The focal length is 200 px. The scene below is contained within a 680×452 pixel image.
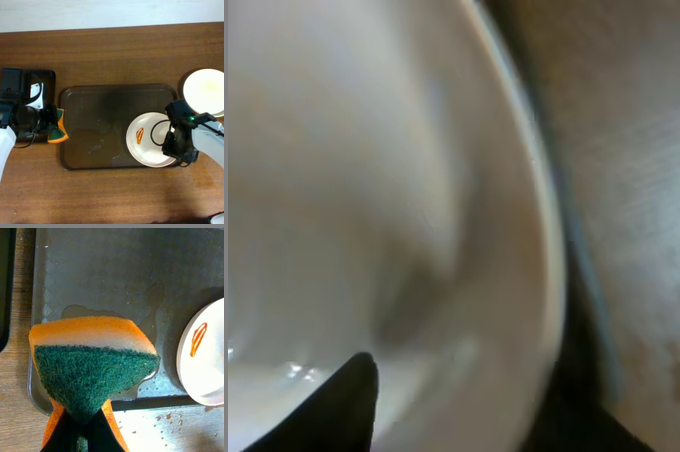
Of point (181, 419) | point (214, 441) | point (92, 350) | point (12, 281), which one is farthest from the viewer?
point (214, 441)

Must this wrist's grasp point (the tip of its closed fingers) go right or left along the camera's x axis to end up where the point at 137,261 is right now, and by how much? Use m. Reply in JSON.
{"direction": "right", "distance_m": 0.048}

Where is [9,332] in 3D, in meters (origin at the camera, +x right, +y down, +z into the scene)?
(-0.119, -0.009, 0.221)

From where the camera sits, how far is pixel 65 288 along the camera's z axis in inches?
9.91

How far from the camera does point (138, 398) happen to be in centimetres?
33.5

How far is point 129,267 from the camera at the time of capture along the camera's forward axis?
0.285m

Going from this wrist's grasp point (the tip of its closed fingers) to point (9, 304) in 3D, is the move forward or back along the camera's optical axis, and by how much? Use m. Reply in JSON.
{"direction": "forward", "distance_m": 0.125}

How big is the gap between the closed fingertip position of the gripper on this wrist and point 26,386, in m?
0.190

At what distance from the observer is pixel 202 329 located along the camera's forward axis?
355 mm

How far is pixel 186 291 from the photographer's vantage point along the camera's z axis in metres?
0.333

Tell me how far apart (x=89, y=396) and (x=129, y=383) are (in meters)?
0.016

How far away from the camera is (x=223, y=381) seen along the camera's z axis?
40.8 cm

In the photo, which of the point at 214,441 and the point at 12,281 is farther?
the point at 214,441

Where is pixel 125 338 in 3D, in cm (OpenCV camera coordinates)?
(0.5, -0.1, 7.1)

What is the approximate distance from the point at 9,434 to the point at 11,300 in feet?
0.592

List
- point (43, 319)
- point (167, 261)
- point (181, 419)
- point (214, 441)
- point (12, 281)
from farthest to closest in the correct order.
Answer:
point (214, 441) > point (181, 419) > point (167, 261) > point (43, 319) > point (12, 281)

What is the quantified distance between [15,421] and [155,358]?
25.5cm

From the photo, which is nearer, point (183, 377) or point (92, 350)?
point (92, 350)

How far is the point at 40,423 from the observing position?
27.2cm

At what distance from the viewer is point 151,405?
13.70 inches

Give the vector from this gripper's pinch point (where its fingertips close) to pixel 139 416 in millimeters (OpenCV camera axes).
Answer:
(58, 94, 250)

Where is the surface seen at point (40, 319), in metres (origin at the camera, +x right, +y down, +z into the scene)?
(-0.090, -0.026, 0.245)

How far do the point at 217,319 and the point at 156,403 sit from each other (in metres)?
0.177

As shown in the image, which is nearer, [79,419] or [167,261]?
[79,419]

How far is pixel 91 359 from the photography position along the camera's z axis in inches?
2.55

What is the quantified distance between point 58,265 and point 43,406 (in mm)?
185
